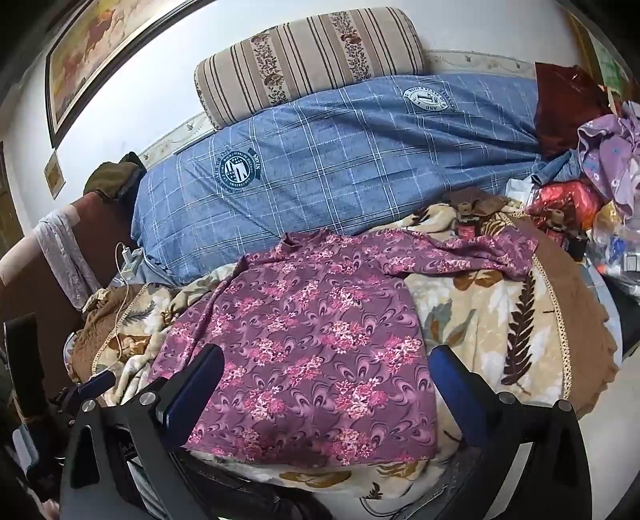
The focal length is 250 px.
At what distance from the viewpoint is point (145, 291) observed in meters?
0.628

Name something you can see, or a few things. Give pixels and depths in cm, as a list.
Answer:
- beige leaf-print blanket (472, 320): 31.6 cm

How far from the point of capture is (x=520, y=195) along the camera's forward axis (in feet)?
1.551

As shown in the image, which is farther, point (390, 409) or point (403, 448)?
point (390, 409)

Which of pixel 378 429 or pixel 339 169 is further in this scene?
pixel 339 169

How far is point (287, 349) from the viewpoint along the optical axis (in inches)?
15.89

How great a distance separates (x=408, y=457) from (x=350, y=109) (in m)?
0.733

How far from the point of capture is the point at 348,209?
0.629 metres

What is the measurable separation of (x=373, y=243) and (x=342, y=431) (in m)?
0.431

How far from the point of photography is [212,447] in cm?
30.2

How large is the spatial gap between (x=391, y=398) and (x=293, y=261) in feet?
1.357

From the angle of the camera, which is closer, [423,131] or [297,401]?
[297,401]

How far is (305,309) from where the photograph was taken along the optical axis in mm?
463

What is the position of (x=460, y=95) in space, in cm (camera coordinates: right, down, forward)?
(39.6, -52.4, 49.5)

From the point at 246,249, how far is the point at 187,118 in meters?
0.698

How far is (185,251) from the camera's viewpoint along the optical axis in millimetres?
725

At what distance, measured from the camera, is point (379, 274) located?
1.503ft

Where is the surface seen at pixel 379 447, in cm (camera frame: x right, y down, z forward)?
(6.6, 20.7, 23.6)
